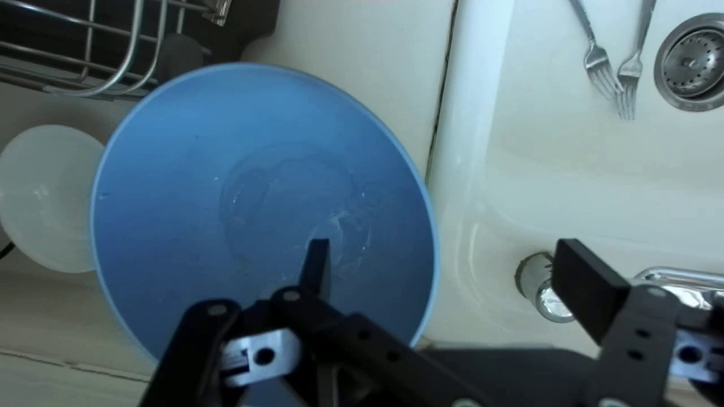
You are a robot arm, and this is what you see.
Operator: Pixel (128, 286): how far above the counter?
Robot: 17.0 cm
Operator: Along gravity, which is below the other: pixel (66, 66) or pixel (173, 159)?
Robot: pixel (66, 66)
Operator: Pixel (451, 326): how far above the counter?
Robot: 0.0 cm
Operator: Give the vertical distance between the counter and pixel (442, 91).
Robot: 0.0 cm
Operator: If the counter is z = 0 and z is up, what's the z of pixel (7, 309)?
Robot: 4.9 cm
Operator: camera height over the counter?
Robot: 37.2 cm
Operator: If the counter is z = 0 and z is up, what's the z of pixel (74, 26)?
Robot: 4.9 cm
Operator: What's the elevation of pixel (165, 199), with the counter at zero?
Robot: 14.6 cm
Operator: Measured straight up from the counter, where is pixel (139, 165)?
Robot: 16.5 cm
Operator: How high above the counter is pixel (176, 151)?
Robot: 15.1 cm
